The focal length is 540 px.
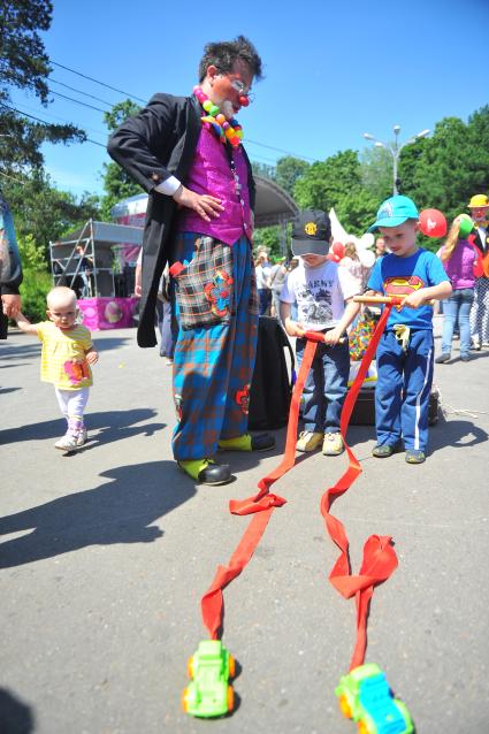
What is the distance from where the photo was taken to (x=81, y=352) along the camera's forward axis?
3.90 meters

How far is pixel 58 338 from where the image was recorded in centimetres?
386

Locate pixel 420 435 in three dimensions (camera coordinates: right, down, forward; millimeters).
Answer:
(1085, 422, 3303)

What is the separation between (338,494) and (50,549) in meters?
1.41

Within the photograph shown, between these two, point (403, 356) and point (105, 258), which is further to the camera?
point (105, 258)

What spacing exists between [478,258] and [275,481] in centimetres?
568

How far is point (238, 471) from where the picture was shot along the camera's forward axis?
3213mm

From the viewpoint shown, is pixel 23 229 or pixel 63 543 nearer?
pixel 63 543

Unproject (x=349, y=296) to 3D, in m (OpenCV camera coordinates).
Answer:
(0.70, -0.47, 3.59)

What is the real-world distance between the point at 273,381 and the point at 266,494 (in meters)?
1.42

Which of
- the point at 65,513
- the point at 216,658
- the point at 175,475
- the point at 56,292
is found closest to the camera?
the point at 216,658

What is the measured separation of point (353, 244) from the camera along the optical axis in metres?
9.76

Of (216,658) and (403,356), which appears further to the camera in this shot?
(403,356)

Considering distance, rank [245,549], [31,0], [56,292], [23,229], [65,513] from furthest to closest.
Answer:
[23,229] > [31,0] > [56,292] > [65,513] > [245,549]

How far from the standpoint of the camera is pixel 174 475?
10.4 feet

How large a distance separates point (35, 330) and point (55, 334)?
0.17m

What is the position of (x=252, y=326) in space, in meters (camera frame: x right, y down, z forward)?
(0.05, -0.25, 3.31)

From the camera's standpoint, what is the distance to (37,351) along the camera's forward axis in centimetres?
997

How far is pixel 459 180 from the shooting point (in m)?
37.8

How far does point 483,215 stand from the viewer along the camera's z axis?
296 inches

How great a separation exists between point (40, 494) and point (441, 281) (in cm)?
259

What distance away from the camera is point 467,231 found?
6918 millimetres

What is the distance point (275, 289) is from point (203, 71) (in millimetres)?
10597
